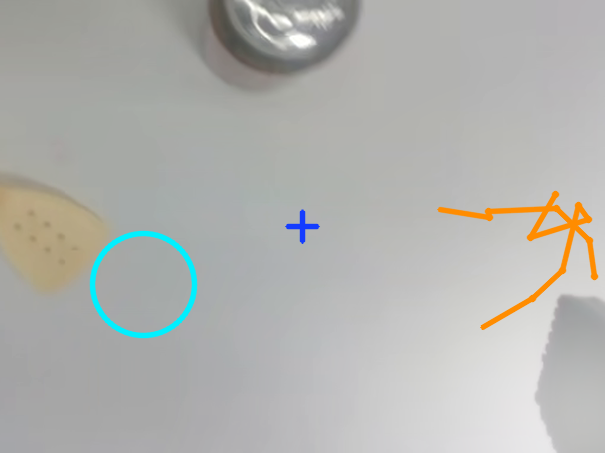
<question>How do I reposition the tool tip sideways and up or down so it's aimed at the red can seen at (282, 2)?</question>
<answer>0.022 metres to the right and 0.024 metres up.</answer>
